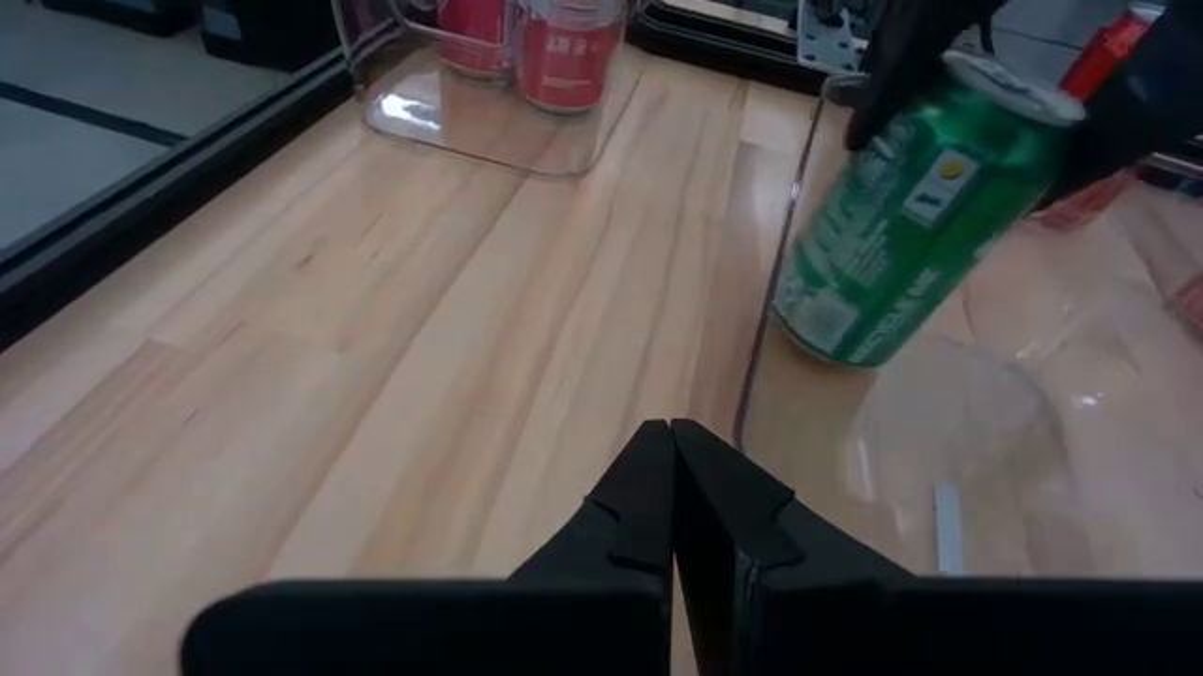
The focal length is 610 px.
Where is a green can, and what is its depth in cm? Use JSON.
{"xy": [950, 175], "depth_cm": 20.3}
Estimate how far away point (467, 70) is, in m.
0.377
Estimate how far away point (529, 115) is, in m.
0.395
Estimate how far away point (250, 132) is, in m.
0.318
